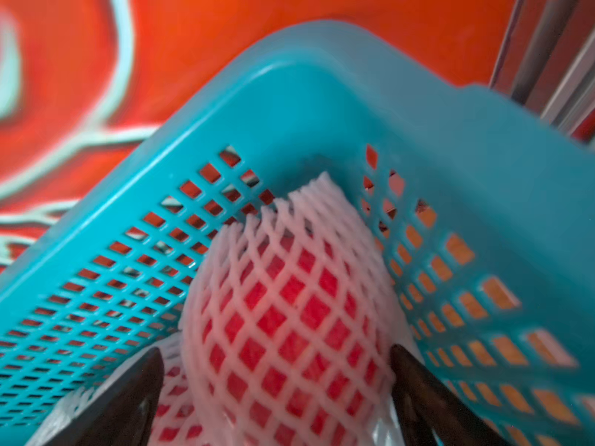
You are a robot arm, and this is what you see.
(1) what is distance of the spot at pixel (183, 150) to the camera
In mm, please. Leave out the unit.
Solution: 89
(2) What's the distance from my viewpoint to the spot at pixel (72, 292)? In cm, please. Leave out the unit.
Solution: 11.9
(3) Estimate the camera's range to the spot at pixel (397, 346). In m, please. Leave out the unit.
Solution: 0.096
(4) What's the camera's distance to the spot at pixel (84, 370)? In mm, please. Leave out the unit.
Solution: 169
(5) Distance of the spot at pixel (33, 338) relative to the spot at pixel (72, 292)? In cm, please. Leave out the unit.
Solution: 4.8
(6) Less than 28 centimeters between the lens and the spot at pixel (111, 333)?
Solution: yes
